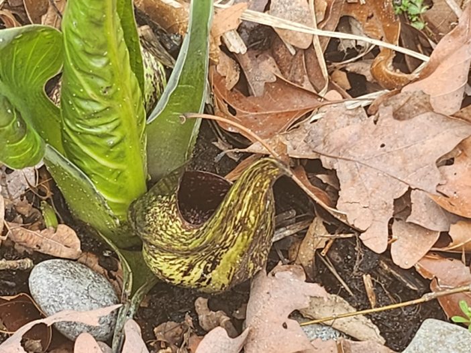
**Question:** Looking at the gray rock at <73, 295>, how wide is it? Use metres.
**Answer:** 0.042

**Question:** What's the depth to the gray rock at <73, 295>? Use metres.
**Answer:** 0.639

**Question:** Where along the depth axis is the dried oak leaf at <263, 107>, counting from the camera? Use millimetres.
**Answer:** 709

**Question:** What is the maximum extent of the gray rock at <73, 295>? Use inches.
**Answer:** 2.4

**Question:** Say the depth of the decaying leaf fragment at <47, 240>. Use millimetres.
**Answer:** 675

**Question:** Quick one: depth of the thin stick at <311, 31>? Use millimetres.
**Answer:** 712

